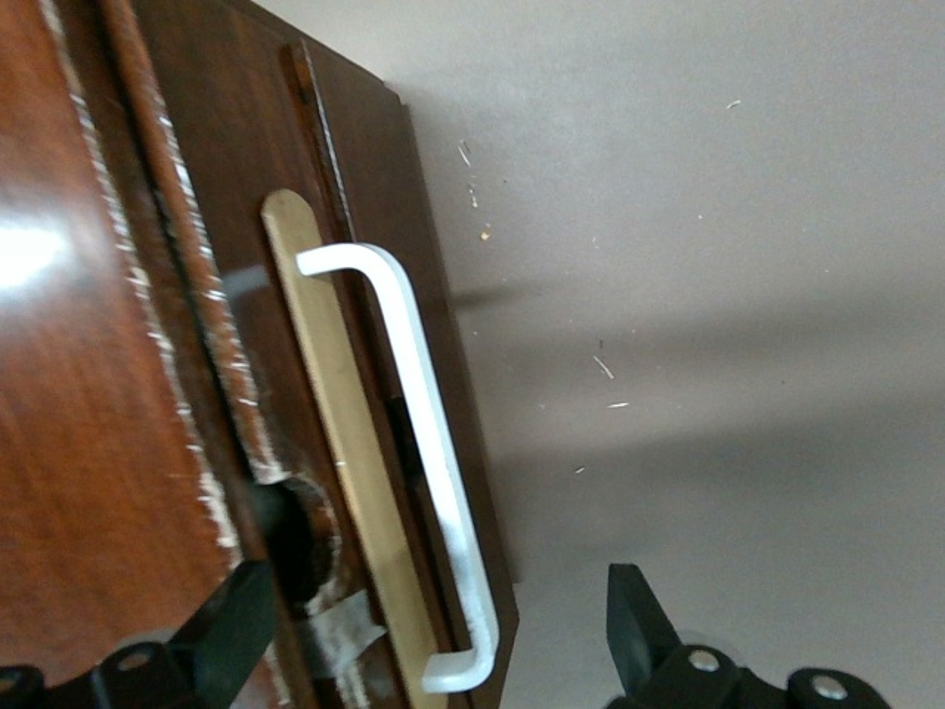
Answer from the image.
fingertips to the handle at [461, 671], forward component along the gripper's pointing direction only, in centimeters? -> 3.7
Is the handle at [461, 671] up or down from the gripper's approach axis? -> down
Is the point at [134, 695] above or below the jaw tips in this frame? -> below
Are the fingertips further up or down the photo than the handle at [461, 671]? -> up
